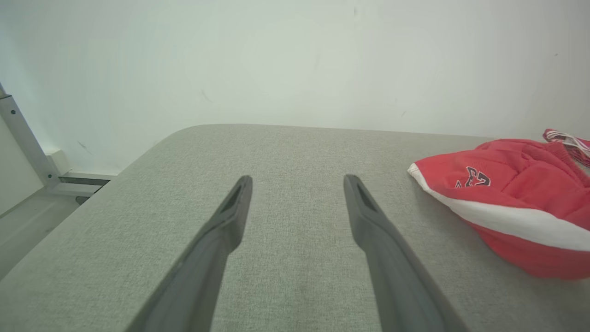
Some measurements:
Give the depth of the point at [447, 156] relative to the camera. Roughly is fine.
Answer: Looks like 31 centimetres.
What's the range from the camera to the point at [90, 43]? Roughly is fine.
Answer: Maybe 59 centimetres.
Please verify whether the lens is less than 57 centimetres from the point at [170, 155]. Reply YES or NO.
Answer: YES
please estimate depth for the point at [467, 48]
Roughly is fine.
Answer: 57 centimetres or so.
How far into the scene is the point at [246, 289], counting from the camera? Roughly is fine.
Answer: 20 centimetres or so.
